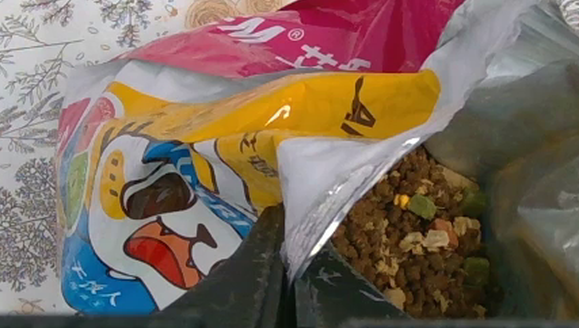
<question>What's the depth of pixel [343, 95] in this frame?</question>
<answer>17.5 cm</answer>
<question>the depth at pixel [138, 294]?</question>
<answer>20.1 cm</answer>
<question>Compute the depth of pixel [128, 27] in camera coordinates.</question>
<answer>41.2 cm</answer>
<question>dist pixel [138, 294] to pixel [128, 27]?</question>
<answer>26.2 cm</answer>
<question>Pixel [82, 53] vs pixel [286, 102]: is the first one nearer the camera? Reply YES or NO.</question>
<answer>NO</answer>
<question>Distance of pixel [164, 260] from the lens?</question>
<answer>19.6 cm</answer>
<question>Give the depth of pixel [120, 254] relative to the camera.</question>
<answer>20.2 cm</answer>
